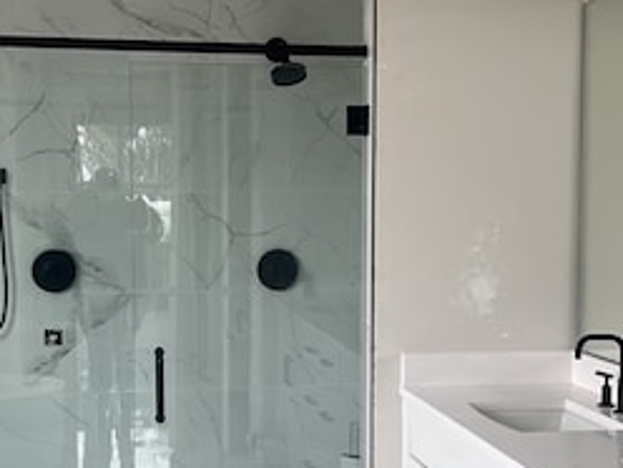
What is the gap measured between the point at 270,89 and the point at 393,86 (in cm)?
62

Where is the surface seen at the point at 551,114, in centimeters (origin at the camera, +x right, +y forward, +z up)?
(75, 339, 37)

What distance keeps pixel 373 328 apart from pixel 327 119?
0.74 meters

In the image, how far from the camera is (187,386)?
3.88m

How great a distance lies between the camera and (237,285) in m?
3.89

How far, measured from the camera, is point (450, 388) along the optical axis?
10.9ft

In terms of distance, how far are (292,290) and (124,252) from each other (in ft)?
2.01

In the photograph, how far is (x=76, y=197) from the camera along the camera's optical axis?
3.83 metres

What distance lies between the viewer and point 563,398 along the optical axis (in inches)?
126

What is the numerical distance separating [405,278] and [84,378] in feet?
4.22

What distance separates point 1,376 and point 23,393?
104 mm

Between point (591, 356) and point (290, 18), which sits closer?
point (591, 356)

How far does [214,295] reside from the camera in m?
3.87

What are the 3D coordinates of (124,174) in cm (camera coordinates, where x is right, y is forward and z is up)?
(-66, 382, 21)

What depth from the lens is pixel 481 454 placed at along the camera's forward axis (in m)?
2.61

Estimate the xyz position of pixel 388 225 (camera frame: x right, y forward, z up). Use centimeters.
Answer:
(23, 332, 3)

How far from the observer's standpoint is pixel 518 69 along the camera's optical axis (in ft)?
11.0

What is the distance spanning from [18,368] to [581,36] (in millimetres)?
2259

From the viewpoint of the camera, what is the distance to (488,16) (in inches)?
132
